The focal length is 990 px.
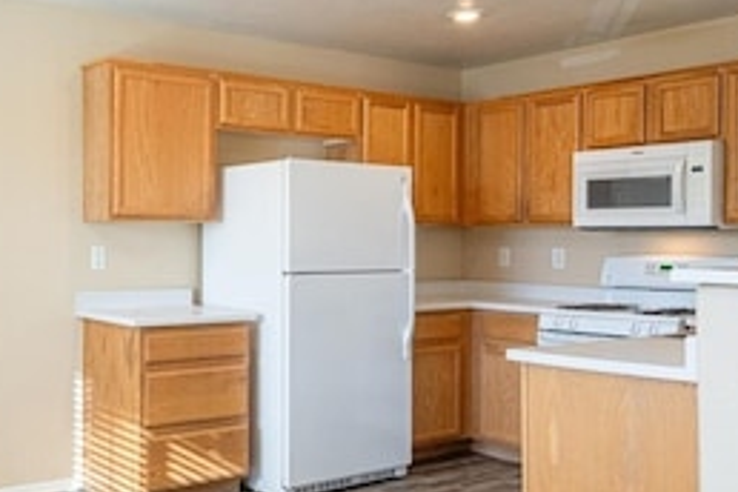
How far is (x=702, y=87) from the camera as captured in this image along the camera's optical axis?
5.32 m

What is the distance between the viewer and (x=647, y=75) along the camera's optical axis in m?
5.60

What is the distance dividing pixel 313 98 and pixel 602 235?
1.86 m

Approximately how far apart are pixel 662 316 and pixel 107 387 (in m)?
2.82

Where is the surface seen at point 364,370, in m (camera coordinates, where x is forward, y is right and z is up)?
(5.08, -0.03, -0.64)

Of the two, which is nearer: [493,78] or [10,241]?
[10,241]

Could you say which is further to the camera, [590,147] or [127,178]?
[590,147]

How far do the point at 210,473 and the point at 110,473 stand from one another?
48cm

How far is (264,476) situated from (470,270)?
2.52 meters

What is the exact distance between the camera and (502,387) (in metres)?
5.76

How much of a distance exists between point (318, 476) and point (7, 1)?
271cm

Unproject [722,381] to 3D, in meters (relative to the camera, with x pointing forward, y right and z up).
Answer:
(2.60, 0.87, -0.35)

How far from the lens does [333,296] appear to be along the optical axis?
4953 mm

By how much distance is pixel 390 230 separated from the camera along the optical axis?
5.27m

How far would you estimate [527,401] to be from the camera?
3196 millimetres

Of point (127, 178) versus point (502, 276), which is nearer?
point (127, 178)

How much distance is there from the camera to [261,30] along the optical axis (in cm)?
547

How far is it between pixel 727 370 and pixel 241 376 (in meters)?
2.66

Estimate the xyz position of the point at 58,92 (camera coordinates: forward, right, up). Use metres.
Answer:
(4.79, -1.51, 0.74)

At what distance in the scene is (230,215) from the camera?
202 inches

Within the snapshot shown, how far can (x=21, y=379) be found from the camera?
181 inches
